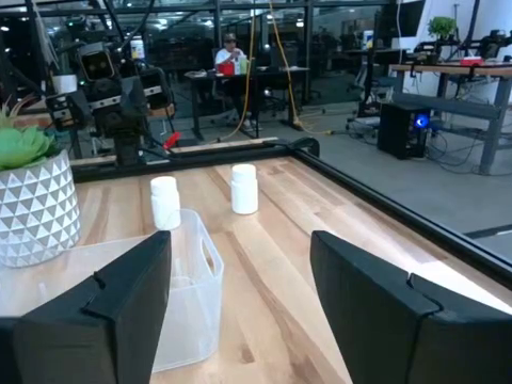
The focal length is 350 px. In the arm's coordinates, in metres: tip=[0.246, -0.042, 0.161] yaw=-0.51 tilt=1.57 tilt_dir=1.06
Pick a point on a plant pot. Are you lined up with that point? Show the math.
Plant pot: pixel (19, 201)
Where the gripper would land if it went straight down: below the picture
Error right in the picture ≈ -0.248 m
Error up in the picture ≈ 0.279 m
Picture right, in the arm's axes = (cos(yaw), sin(yaw)) = (cos(-0.51), sin(-0.51)) = (0.873, -0.488)
Picture up, in the arm's axes = (-sin(yaw), cos(yaw)) = (0.488, 0.873)
Move = error right * picture right + error up * picture up = -0.248 * (0.873, -0.488) + 0.279 * (0.488, 0.873) = (-0.080, 0.365) m
Goal = tip + move = (0.246, -0.042) + (-0.080, 0.365) = (0.166, 0.323) m
Distance to move = sqrt((-0.080)^2 + 0.365^2) = 0.374 m
Lined up (within 0.02 m)? 0.374 >= 0.02, so no
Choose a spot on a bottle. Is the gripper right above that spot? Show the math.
Bottle: pixel (164, 185)
Where the gripper would land if it went straight down: below the picture
Error right in the picture ≈ -0.092 m
Error up in the picture ≈ 0.370 m
Picture right, in the arm's axes = (cos(yaw), sin(yaw)) = (cos(-0.51), sin(-0.51)) = (0.873, -0.488)
Picture up, in the arm's axes = (-sin(yaw), cos(yaw)) = (0.488, 0.873)
Move = error right * picture right + error up * picture up = -0.092 * (0.873, -0.488) + 0.370 * (0.488, 0.873) = (0.100, 0.368) m
Goal = tip + move = (0.246, -0.042) + (0.100, 0.368) = (0.346, 0.326) m
Distance to move = sqrt(0.100^2 + 0.368^2) = 0.381 m
Lined up (within 0.02 m)? 0.381 >= 0.02, so no
